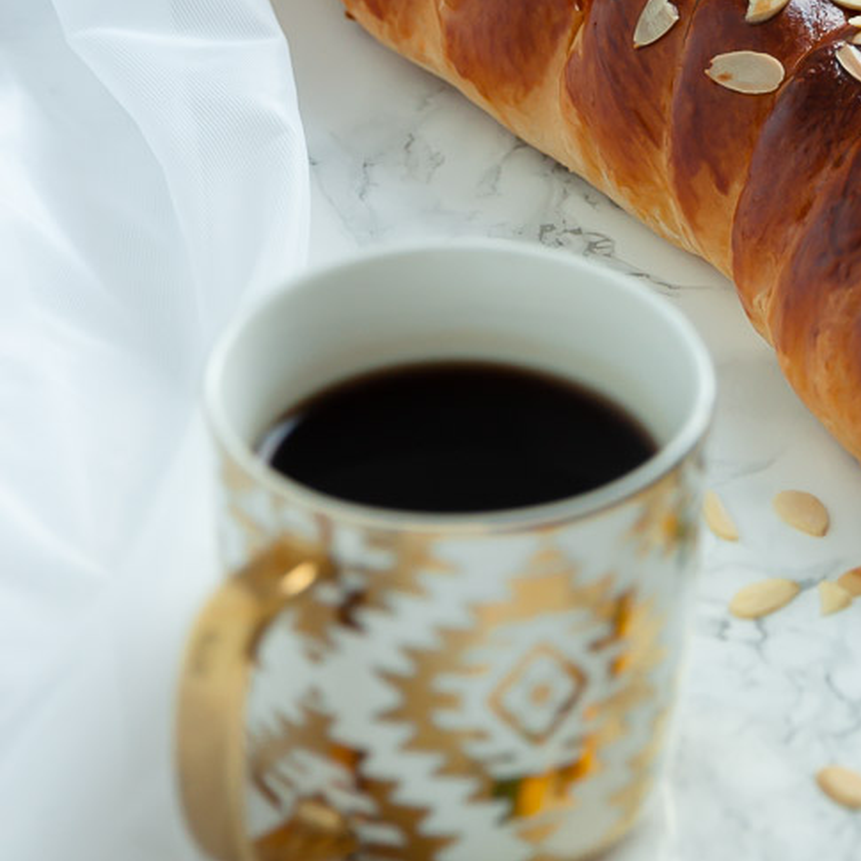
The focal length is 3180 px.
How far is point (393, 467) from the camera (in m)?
0.596
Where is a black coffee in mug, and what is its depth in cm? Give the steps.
Location: (455, 439)
Endpoints: (261, 439), (650, 439)
Size in pixels = 650 - 261 = 389 px
Real size ≈ 7.3 cm
Depth = focal length × real size / size in pixels = 3180 × 7.3 / 389 = 59.7 cm
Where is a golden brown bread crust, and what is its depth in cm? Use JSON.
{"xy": [837, 86], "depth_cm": 70.3}
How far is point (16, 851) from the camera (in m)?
0.592
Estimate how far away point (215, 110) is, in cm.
74.6
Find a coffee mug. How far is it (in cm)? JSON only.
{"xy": [450, 606], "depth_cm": 56.5}
